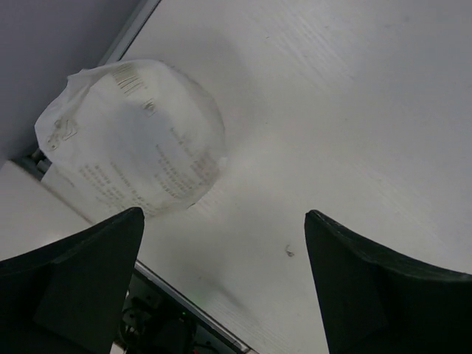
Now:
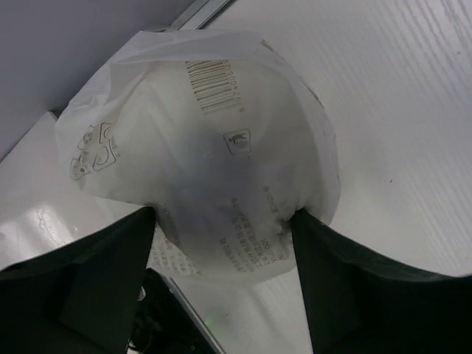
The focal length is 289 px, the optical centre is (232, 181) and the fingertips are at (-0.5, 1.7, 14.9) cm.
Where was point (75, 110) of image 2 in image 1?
[49, 111]
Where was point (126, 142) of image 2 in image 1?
[82, 120]
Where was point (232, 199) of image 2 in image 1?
[156, 145]
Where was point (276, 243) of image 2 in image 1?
[190, 170]
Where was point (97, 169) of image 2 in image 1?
[65, 139]
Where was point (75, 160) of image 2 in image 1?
[49, 137]
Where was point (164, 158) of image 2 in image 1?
[106, 126]
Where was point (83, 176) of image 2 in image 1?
[55, 148]
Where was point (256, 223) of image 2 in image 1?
[172, 158]
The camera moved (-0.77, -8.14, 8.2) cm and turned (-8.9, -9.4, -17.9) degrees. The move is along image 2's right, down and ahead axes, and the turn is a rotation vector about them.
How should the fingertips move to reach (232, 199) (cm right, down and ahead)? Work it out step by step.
In image 1: (156, 145)
Lens distortion: small
Corrected for the turn = (156, 145) rotated by (8.9, 9.4, 17.9) degrees = (224, 85)
Shift in y = 85 - 199 = -114 px
Pixels from centre = 85 - 181 = -96 px
Depth = (focal length * move down - pixels from centre * move ahead) / shift = (289 * (-8.14) - (-96) * 8.2) / (-114) = (-2352.46 - (-787.2)) / (-114) = -1565.26 / (-114) = 13.7 cm
Right of the camera = (x - centre x) * depth / focal length = (232 - 232) * 13.7 / 289 = 0.0 cm
Down from the camera = (y - centre y) * depth / focal length = (199 - 181) * 13.7 / 289 = 0.9 cm
Offset = (right, down, depth) - fingertips = (0.0, 0.9, 13.7) - (-0.5, 1.7, 14.9) = (0.5, -0.8, -1.2) cm
If I closed now, would that point be between the fingertips? maybe
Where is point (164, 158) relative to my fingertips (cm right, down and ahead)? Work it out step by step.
In image 1: (106, 126)
Lens distortion: small
Corrected for the turn = (106, 126) rotated by (8.9, 9.4, 17.9) degrees = (183, 53)
Shift in y = 53 - 158 = -105 px
Pixels from centre = 53 - 181 = -128 px
Depth = (focal length * move down - pixels from centre * move ahead) / shift = (289 * (-8.14) - (-128) * 8.2) / (-105) = (-2352.46 - (-1049.6)) / (-105) = -1302.86 / (-105) = 12.4 cm
Right of the camera = (x - centre x) * depth / focal length = (164 - 232) * 12.4 / 289 = -2.9 cm
Down from the camera = (y - centre y) * depth / focal length = (158 - 181) * 12.4 / 289 = -1.0 cm
Offset = (right, down, depth) - fingertips = (-2.9, -1.0, 12.4) - (-0.5, 1.7, 14.9) = (-2.4, -2.7, -2.5) cm
If I closed now, would that point be between the fingertips? no
